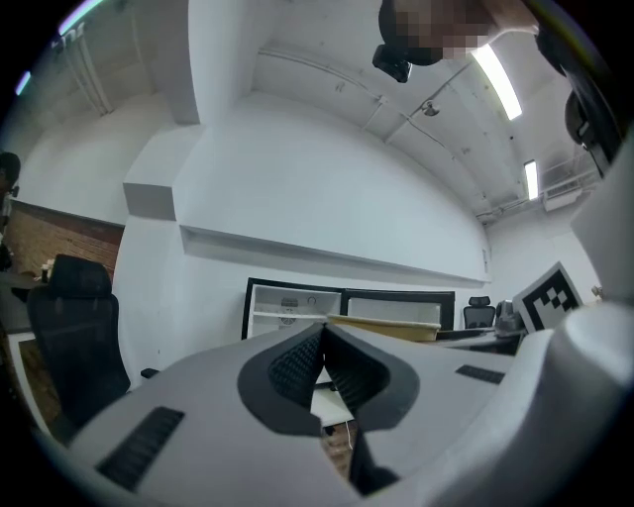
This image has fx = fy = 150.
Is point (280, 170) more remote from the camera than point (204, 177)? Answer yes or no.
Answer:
Yes
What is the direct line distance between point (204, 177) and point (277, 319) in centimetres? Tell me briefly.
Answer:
Around 97.2 cm.
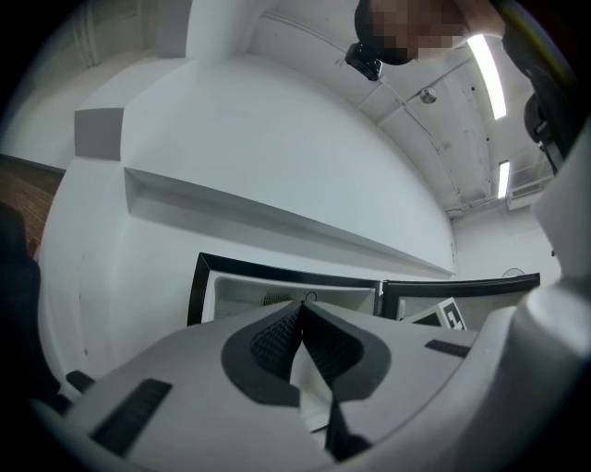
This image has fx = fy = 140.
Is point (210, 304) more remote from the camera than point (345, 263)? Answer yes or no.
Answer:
No
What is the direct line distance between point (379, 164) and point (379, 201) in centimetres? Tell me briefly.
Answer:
Around 45.2 cm.
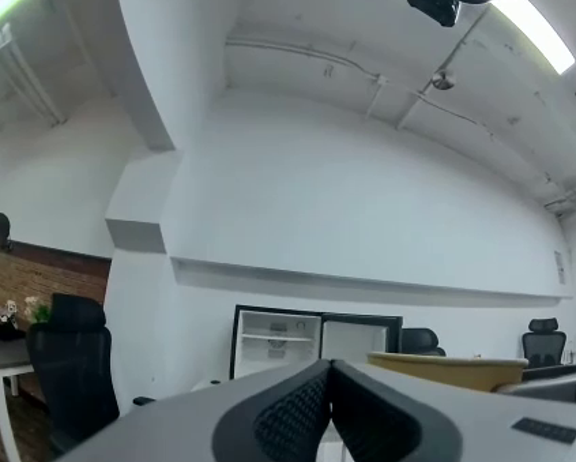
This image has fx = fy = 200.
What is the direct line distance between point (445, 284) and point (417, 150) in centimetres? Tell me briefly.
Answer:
Around 134.7 cm.
